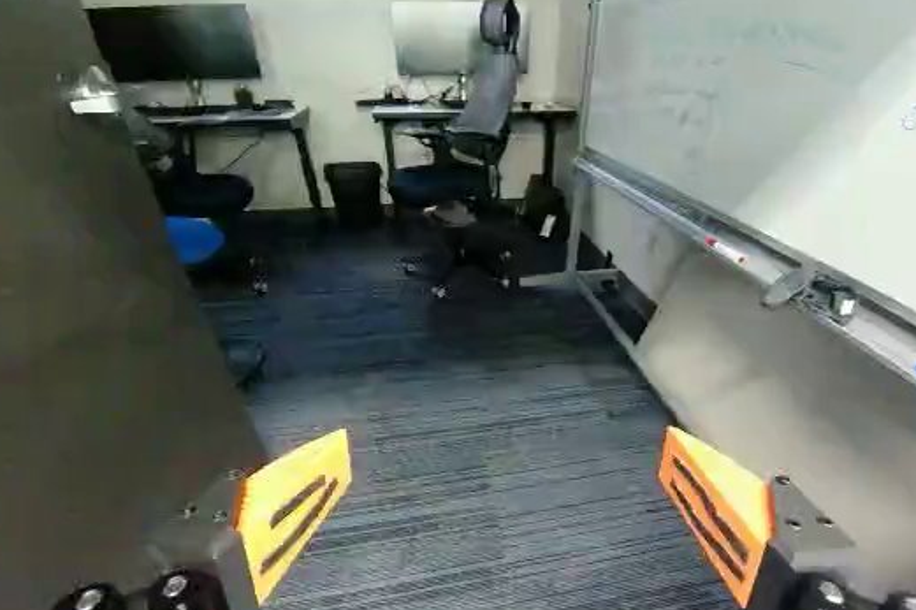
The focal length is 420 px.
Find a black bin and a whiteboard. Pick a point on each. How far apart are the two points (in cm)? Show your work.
Black bin: at (354, 190), depth ≈ 289.0 cm
Whiteboard: at (832, 101), depth ≈ 74.3 cm
Offset in the image plane ≈ 170.0 cm
Depth offset = 289.0 − 74.3 = 214.7 cm
Straight-line distance = √(offset in the image plane² + depth offset²) = √(170.0² + 214.7²) = 273.9 cm
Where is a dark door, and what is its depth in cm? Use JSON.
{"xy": [50, 327], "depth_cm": 51.6}
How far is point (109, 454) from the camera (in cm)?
59.0
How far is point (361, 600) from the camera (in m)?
0.99
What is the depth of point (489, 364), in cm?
172.2
